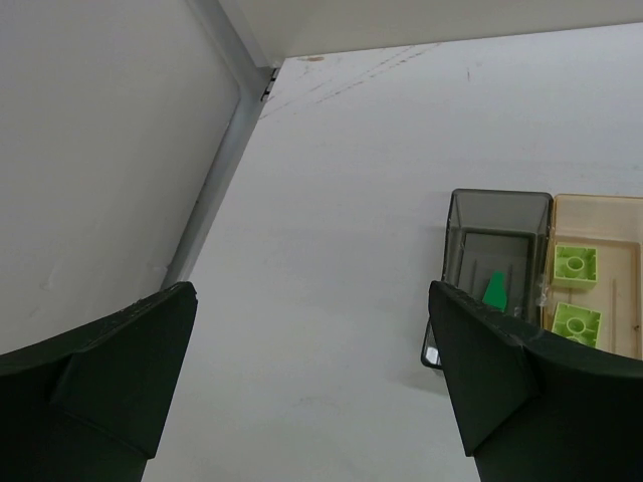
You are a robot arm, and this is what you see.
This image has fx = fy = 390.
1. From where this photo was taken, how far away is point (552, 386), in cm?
6.9 centimetres
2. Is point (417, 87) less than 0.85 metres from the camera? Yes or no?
yes
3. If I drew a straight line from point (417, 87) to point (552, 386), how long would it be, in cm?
50.4 centimetres
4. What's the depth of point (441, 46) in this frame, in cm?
52.7 centimetres
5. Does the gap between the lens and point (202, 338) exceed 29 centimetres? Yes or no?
yes
